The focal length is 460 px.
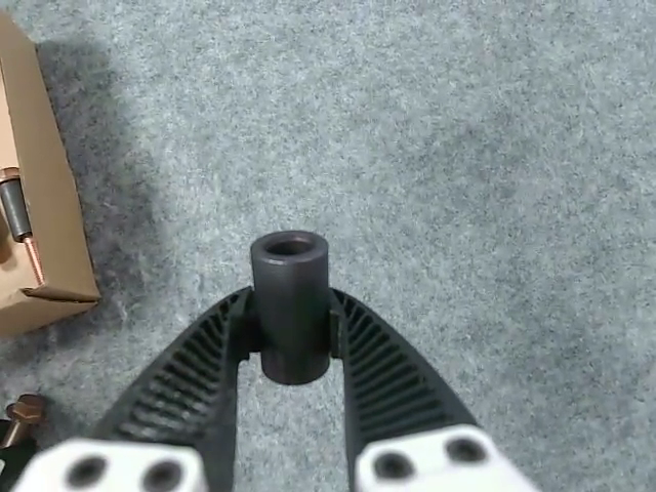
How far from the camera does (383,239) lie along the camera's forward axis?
0.268m

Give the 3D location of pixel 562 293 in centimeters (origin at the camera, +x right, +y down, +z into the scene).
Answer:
(13.3, 3.0, 25.8)

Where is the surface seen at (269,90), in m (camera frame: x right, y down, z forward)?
(-0.033, -0.093, 0.289)

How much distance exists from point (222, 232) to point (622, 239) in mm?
227

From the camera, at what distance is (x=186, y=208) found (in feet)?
0.913

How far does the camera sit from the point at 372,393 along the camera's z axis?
9.6 cm

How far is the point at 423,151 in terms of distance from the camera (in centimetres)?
27.7

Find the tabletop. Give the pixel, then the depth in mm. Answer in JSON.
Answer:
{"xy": [492, 154], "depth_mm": 274}

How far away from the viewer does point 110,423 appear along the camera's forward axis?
8.5 cm

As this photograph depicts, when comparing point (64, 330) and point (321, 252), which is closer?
point (321, 252)

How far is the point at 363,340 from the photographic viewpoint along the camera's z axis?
113 millimetres

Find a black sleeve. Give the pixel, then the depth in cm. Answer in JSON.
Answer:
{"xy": [289, 278], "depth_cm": 11.8}

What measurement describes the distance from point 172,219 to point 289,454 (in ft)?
0.486

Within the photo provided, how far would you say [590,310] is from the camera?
0.838ft

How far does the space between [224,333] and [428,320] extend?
0.557ft

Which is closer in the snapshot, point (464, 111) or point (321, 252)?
point (321, 252)

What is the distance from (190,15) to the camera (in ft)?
0.990

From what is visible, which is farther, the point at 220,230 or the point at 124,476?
the point at 220,230

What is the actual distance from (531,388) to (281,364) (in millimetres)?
180
